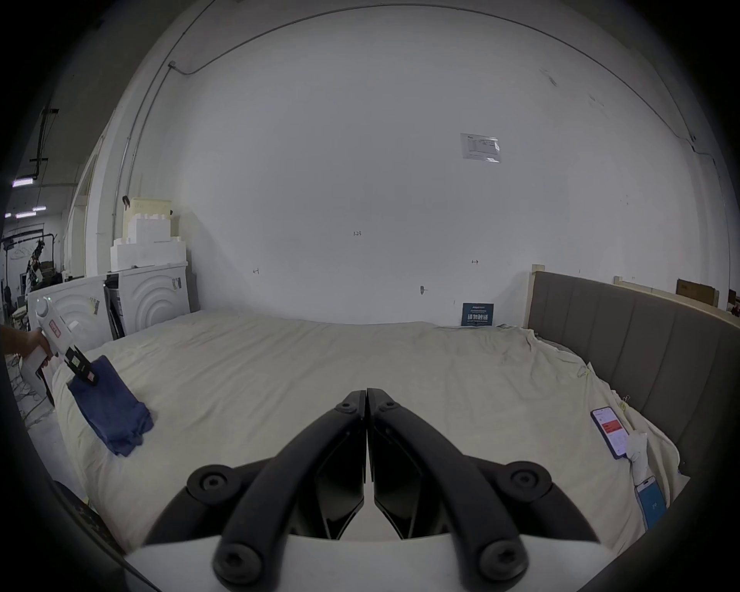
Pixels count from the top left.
1. Checking: how far is the point at (331, 215) from my camera right now (m)? Return JSON.
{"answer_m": 1.095}
2. Is the point at (298, 443) set back farther from the camera than the point at (416, 278)? Return JSON.
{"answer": false}
3. What's the depth of the point at (222, 352) in this frame (m)? Return JSON.
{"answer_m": 0.669}
4. Estimate depth: the point at (375, 242). (in m) Return JSON.
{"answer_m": 1.087}
5. what depth is the point at (178, 326) at
(in m) Return JSON.
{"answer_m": 0.870}
6. What's the depth to the point at (224, 411) (m)? Return JSON.
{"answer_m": 0.392}
